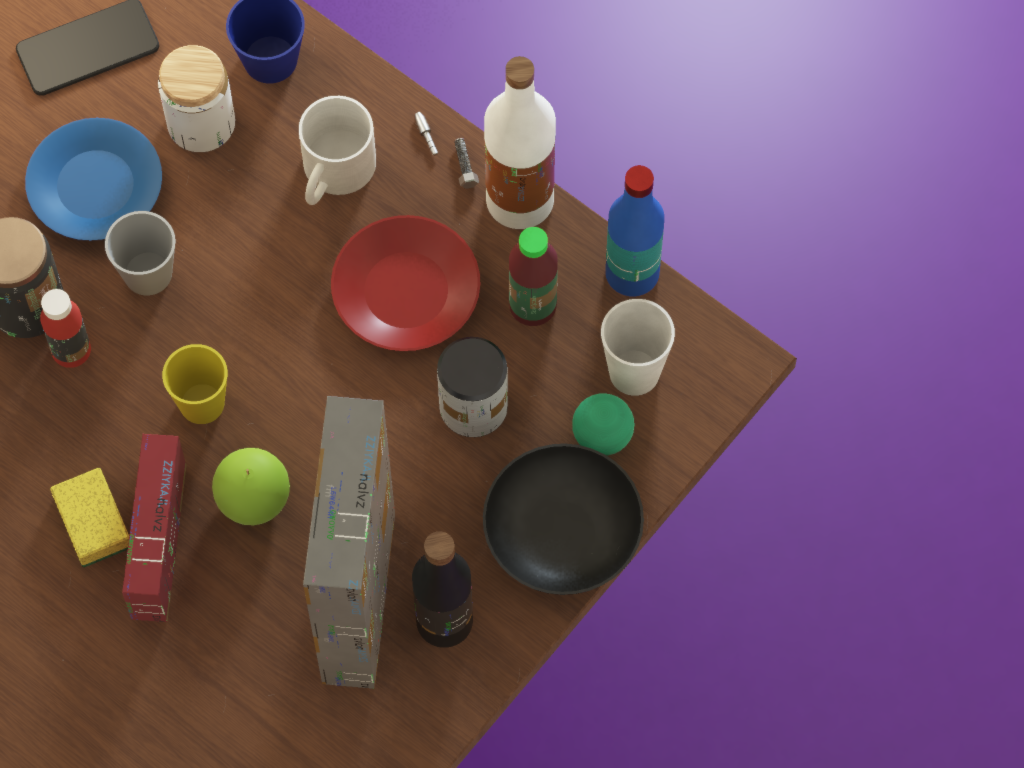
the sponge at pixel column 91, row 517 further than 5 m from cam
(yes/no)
no

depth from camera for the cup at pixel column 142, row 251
It's about 3.53 m away.

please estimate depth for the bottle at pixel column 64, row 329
The bottle at pixel column 64, row 329 sits about 3.40 m away.

